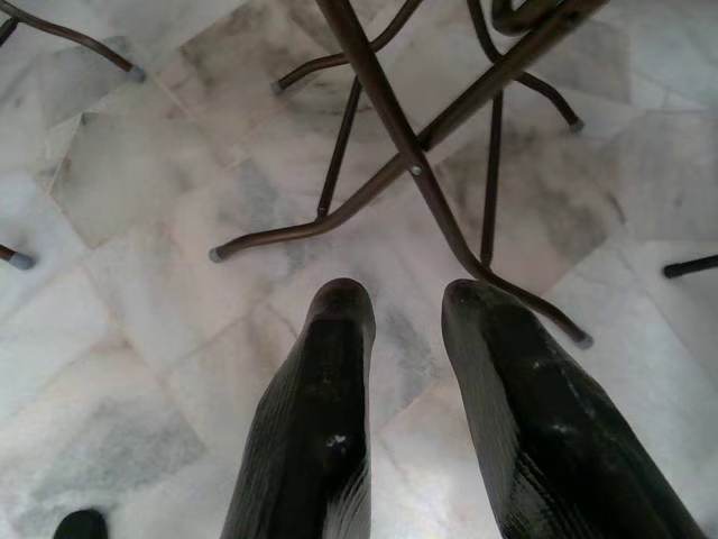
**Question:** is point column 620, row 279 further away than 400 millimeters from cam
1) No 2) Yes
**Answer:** 2

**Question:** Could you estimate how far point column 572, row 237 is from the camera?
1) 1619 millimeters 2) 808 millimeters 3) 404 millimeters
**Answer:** 2

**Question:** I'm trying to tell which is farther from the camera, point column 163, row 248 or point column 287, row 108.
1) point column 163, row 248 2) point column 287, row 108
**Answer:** 2

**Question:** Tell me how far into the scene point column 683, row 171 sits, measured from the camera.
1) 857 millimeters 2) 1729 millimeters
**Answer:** 1

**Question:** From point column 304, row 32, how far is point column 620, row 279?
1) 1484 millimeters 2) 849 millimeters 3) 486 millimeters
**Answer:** 2

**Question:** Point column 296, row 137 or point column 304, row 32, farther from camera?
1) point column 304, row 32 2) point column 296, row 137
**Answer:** 1

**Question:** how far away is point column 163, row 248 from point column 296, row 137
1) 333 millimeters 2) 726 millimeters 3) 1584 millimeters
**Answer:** 1

